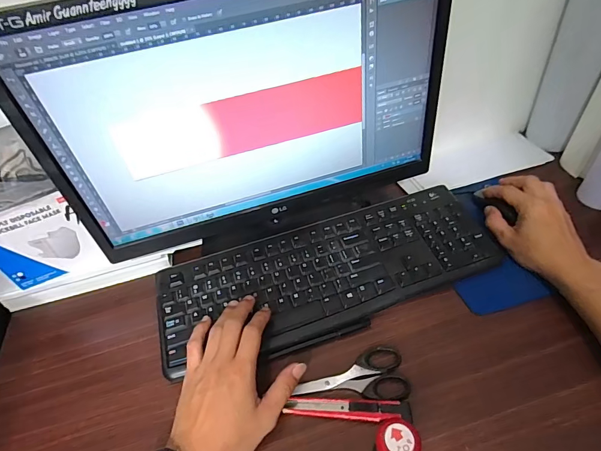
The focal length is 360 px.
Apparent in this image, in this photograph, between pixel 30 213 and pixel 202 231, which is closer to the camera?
pixel 30 213

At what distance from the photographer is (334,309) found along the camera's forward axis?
0.439 meters

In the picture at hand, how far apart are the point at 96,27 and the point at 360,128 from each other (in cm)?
27.9

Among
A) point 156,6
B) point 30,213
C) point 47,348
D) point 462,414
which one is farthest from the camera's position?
point 47,348

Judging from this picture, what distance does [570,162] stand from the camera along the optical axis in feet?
1.933

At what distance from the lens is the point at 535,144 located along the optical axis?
2.113 ft

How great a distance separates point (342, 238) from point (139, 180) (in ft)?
0.869

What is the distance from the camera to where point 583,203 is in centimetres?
55.7

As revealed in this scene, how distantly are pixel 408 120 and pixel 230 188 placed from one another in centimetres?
23.3

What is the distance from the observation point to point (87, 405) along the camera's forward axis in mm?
406

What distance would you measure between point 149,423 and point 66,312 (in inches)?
8.40

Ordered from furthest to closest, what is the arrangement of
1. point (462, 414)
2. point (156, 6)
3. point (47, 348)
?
point (47, 348), point (462, 414), point (156, 6)

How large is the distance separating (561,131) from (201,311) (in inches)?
24.91

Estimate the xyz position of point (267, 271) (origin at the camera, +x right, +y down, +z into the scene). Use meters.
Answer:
(-0.043, 0.060, 0.475)

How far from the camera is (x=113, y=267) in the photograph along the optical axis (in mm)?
513

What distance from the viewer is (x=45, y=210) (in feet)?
1.367

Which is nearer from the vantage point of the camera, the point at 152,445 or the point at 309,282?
the point at 152,445

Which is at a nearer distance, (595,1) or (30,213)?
(30,213)

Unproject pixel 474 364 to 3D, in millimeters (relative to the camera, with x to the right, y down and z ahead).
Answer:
(188, 151, 391)

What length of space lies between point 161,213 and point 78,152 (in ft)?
0.352

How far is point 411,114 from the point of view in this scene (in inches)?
17.34

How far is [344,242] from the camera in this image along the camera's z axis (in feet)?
1.623

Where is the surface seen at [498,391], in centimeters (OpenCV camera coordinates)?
(20.5, 17.2, 37.3)
